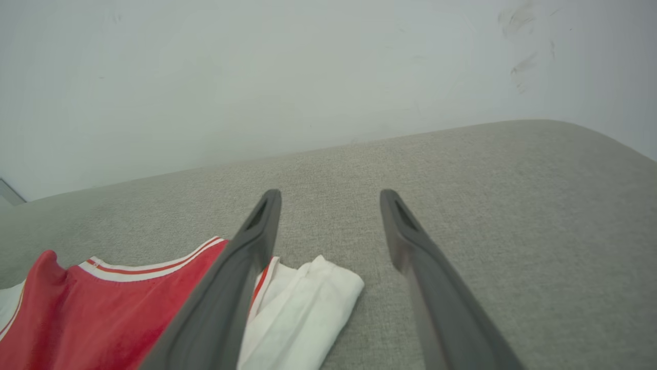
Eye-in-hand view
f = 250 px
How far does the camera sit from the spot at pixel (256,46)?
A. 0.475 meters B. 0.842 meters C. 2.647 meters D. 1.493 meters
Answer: A. 0.475 meters
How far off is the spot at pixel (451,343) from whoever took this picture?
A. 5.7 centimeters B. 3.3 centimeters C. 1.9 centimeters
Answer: A. 5.7 centimeters
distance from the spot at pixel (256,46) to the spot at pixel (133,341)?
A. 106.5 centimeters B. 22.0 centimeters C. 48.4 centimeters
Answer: C. 48.4 centimeters
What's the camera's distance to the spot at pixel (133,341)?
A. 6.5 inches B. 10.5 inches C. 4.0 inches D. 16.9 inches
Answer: A. 6.5 inches
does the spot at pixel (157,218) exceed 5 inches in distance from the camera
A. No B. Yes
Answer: B. Yes
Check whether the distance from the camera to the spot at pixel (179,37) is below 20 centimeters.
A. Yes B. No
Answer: B. No
